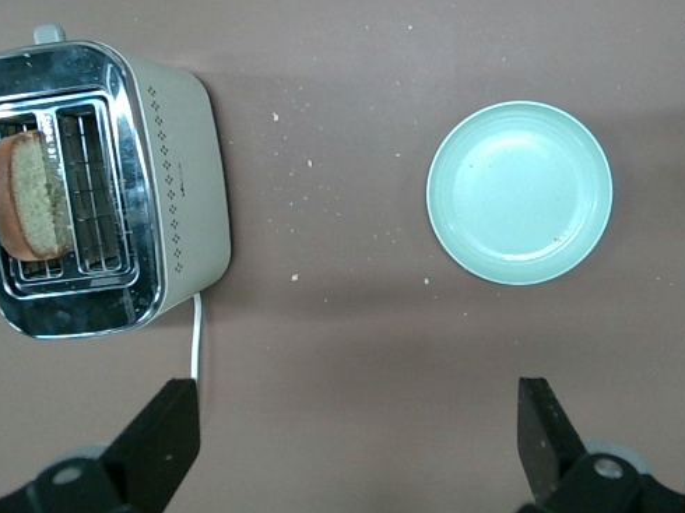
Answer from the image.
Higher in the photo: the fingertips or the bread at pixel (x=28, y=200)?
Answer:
the bread at pixel (x=28, y=200)
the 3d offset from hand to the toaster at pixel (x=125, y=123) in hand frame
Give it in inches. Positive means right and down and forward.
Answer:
(-8.3, -3.5, 11.2)
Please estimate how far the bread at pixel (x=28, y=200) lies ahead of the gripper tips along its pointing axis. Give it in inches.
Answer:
10.1
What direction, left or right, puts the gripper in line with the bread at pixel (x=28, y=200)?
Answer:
left
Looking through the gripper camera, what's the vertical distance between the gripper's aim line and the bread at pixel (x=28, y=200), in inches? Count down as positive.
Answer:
-1.1
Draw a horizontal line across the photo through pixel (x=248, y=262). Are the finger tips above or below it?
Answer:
below
